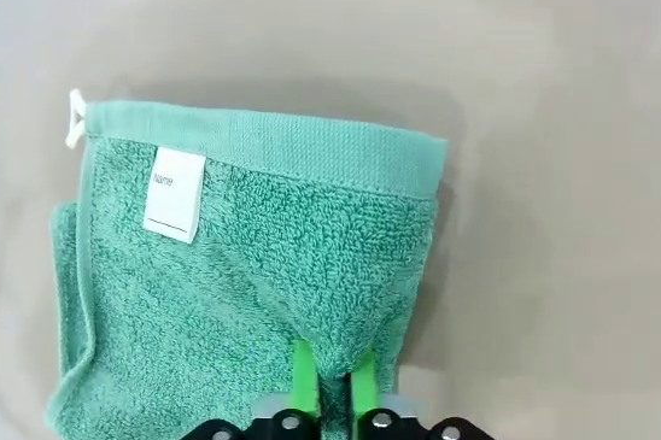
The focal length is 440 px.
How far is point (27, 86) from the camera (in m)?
0.236
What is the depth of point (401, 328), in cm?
13.6
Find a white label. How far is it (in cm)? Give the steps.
Location: (176, 194)
Edge pixels: (168, 236), (180, 150)
Apparent span = √((180 − 168)² + (236 − 150)²) = 87 px
Physical span ≈ 3.1 cm
Distance = focal length × physical span / apparent span = 440 × 3.1 / 87 = 15.7 cm
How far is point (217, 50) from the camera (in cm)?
17.9
